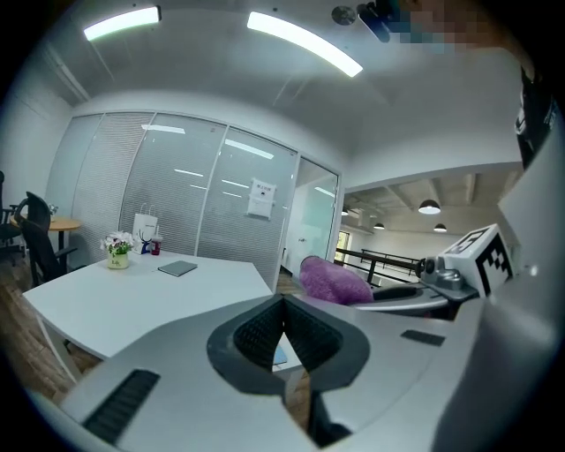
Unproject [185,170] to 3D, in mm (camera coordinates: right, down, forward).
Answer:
(-1175, -691, 1361)

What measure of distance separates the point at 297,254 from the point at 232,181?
2.17 m

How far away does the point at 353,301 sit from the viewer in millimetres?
118

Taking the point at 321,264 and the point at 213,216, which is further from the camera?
the point at 213,216

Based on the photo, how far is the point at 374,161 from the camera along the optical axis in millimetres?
1917

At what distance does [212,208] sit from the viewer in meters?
1.51

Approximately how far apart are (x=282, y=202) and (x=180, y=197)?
1326 millimetres

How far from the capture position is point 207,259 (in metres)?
1.00

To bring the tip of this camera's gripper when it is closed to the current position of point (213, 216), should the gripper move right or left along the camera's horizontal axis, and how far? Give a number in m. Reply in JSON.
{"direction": "left", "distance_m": 0.842}

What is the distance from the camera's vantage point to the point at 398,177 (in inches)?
59.44

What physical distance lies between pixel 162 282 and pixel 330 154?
2.85 m

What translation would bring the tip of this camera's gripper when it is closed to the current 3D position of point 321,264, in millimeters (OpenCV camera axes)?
(41, -8, 45)

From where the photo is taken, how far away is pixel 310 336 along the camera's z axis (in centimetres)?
6.9

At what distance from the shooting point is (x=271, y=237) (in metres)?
1.84

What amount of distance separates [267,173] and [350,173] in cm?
173.7

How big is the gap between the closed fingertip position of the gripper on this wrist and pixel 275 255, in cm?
180.0

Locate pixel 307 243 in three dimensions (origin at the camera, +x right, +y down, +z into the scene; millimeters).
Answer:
(562, 352, 2818)

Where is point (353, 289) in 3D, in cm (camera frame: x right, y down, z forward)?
(7.5, 6.5, 12.2)

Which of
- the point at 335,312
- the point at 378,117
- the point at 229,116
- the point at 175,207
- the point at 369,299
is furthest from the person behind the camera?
the point at 378,117

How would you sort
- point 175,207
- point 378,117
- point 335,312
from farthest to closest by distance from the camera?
1. point 378,117
2. point 175,207
3. point 335,312

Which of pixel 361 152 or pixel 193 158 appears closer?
pixel 193 158

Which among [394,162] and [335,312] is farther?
[394,162]

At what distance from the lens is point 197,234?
1.45 metres

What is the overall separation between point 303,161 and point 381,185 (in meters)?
1.41

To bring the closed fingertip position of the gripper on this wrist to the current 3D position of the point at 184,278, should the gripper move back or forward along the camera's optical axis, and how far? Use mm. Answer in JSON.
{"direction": "forward", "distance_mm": 482}

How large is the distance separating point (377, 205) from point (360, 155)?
2395mm

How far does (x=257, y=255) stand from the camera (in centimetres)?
176.4
